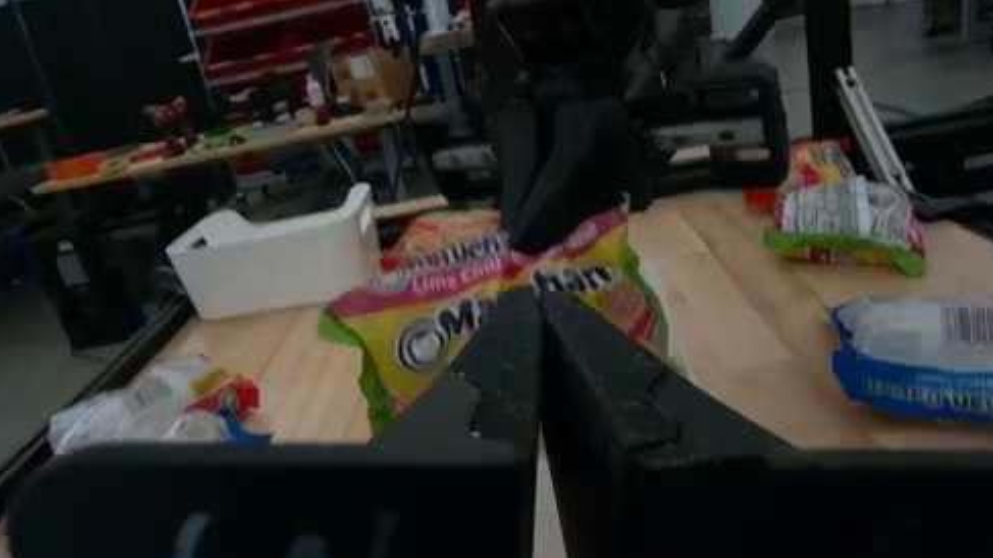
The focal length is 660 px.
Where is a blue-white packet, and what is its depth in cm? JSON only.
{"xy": [973, 361], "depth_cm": 33.8}
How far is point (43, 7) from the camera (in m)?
3.342
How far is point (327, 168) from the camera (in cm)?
304.7
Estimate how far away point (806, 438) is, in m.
0.354
